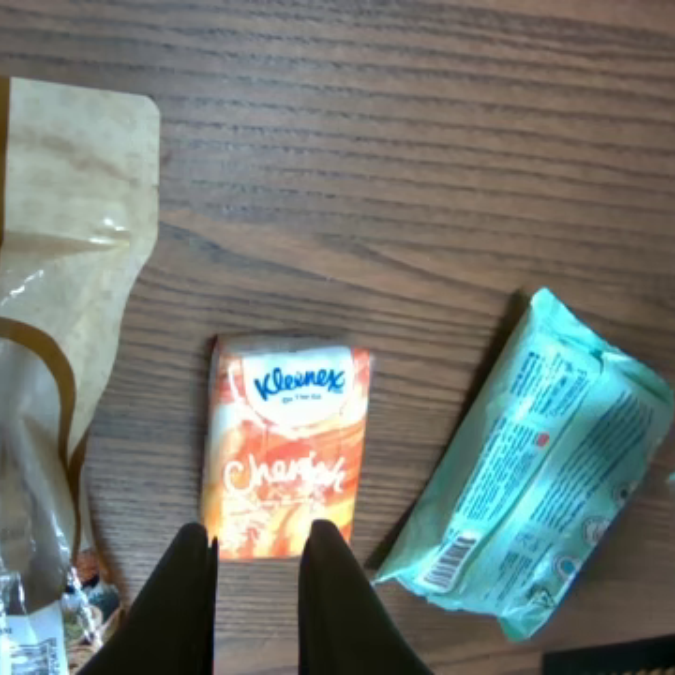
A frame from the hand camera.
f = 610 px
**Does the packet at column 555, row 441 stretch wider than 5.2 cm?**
Yes.

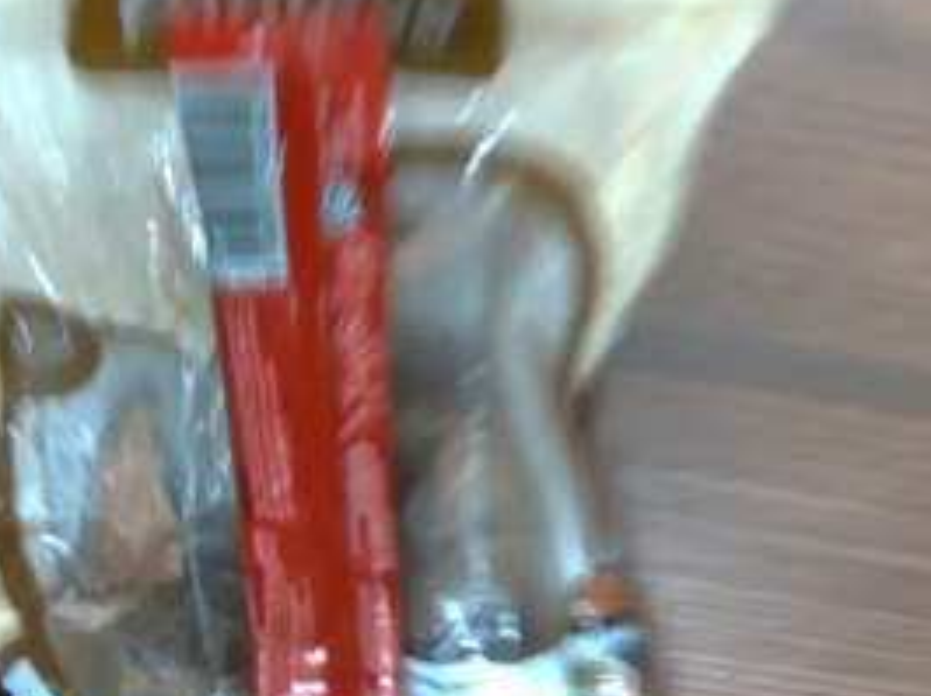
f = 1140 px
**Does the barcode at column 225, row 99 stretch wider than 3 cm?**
No.

